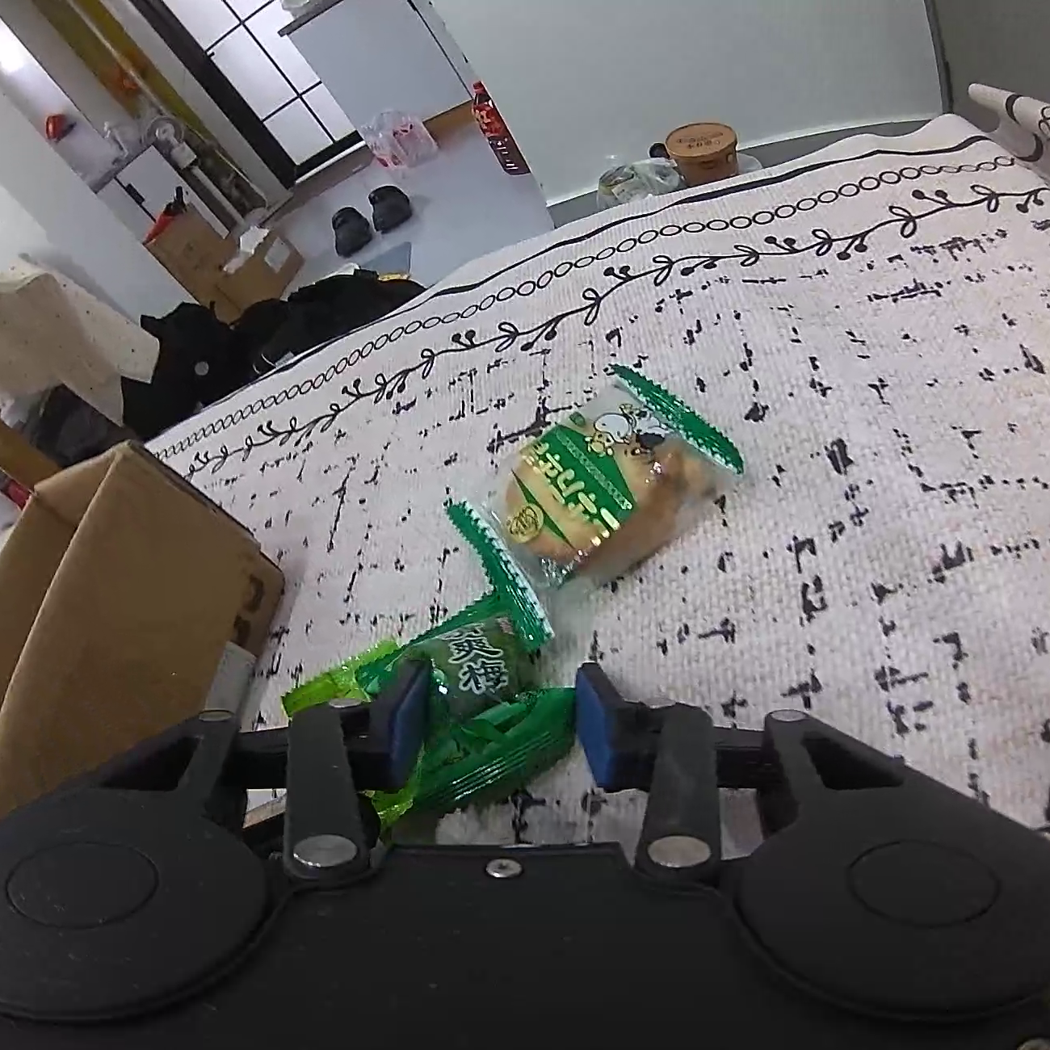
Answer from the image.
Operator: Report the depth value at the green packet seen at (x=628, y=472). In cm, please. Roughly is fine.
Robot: 16 cm
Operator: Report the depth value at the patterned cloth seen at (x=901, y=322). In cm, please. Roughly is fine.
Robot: 16 cm
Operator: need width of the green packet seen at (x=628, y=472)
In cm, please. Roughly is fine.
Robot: 5 cm
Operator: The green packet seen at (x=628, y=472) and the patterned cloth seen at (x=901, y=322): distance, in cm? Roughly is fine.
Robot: 11 cm
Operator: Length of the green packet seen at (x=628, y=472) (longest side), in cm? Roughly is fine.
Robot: 8 cm
